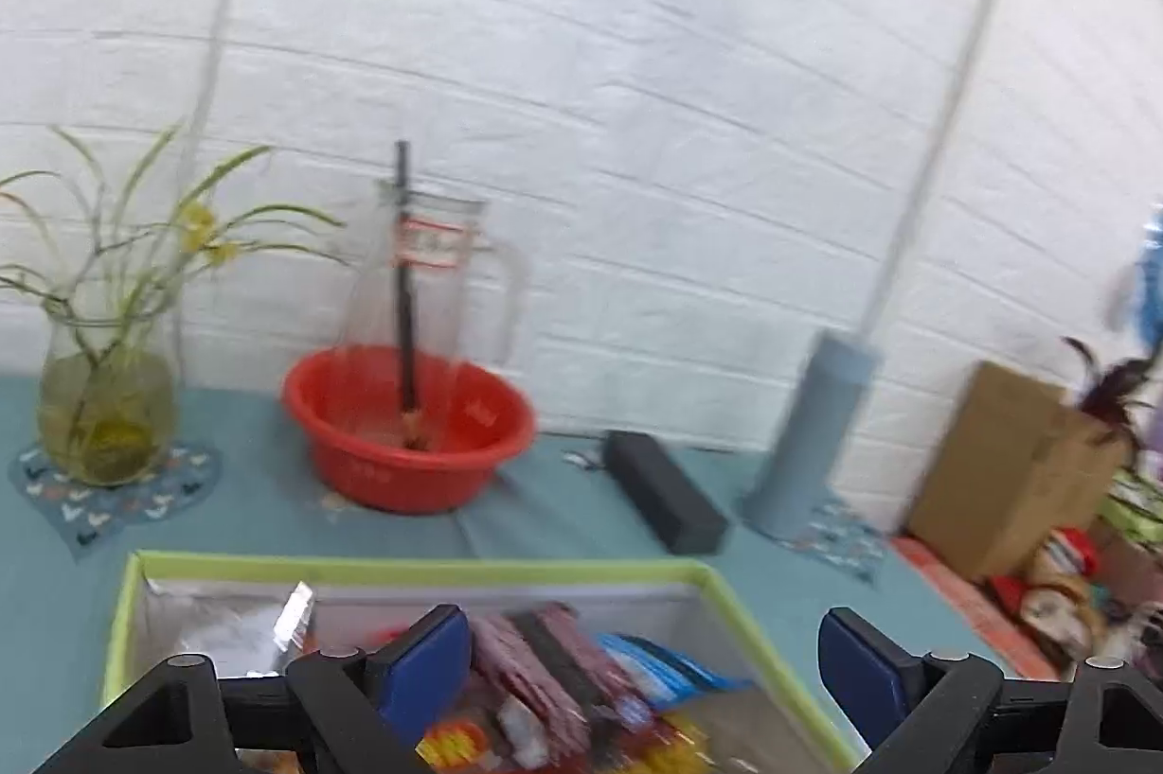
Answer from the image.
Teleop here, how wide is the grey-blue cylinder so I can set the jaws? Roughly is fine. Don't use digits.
Fifty-two millimetres.
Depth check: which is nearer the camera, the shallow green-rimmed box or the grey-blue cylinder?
The shallow green-rimmed box.
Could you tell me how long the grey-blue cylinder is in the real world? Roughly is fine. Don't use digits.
One hundred eighty-four millimetres.
